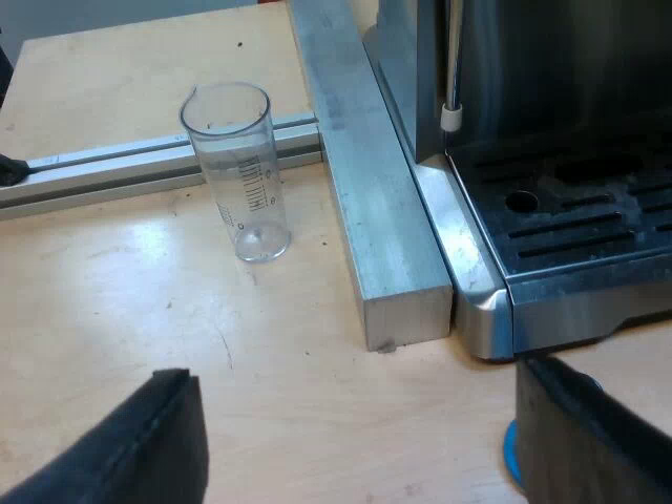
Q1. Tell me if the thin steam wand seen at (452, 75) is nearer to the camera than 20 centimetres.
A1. no

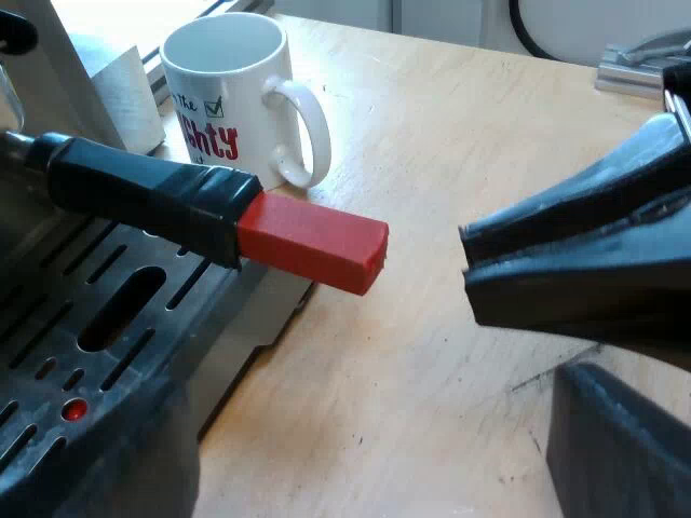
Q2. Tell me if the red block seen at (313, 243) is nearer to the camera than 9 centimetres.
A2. no

